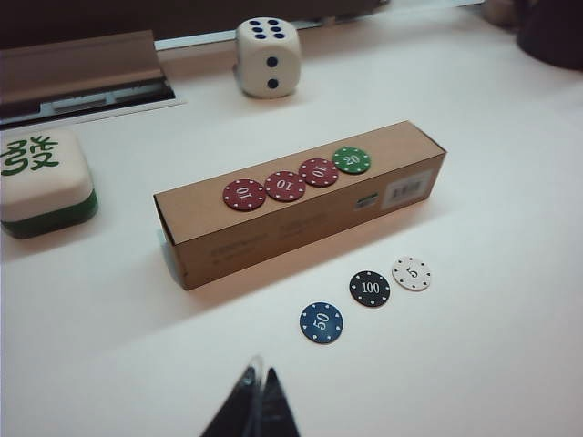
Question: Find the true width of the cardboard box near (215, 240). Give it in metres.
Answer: Width-wise, the cardboard box near (215, 240) comes in at 0.090 m.

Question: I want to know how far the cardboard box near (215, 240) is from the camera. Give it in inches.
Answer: The z-distance from the camera to the cardboard box near (215, 240) is 14.0 in.

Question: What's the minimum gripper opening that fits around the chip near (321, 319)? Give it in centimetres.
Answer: Measured across, the chip near (321, 319) comes to 3.9 cm.

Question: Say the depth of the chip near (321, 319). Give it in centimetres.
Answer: The depth of the chip near (321, 319) is 37.6 cm.

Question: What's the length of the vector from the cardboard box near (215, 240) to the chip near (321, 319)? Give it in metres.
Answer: The cardboard box near (215, 240) and the chip near (321, 319) are 0.119 m apart.

